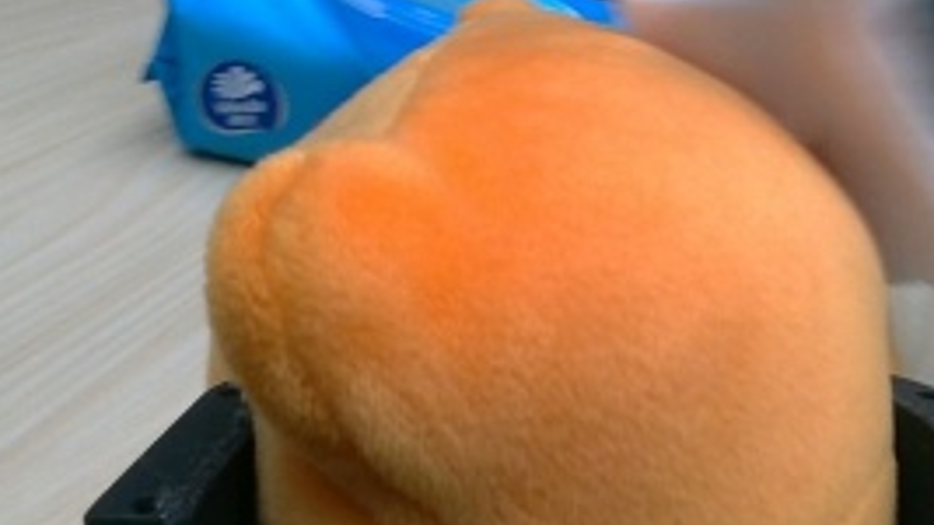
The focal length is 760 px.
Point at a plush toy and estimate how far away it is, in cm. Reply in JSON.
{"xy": [547, 292], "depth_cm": 6.1}
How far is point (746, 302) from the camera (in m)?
0.065
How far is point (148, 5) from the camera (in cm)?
43.1
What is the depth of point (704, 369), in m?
0.063
